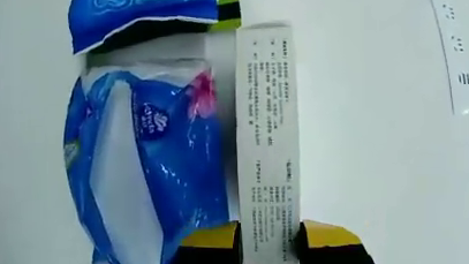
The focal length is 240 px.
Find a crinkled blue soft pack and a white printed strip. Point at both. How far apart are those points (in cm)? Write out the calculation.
Crinkled blue soft pack: at (143, 132), depth ≈ 10.4 cm
White printed strip: at (267, 155), depth ≈ 10.6 cm
Offset in the image plane ≈ 6.0 cm
Depth offset = 10.6 - 10.4 = 0.2 cm
Straight-line distance = √(offset in the image plane² + depth offset²) = √(6.0² + 0.2²) = 6.0 cm
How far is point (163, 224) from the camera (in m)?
0.098
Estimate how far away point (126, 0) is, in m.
0.117
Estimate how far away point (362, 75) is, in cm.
18.7
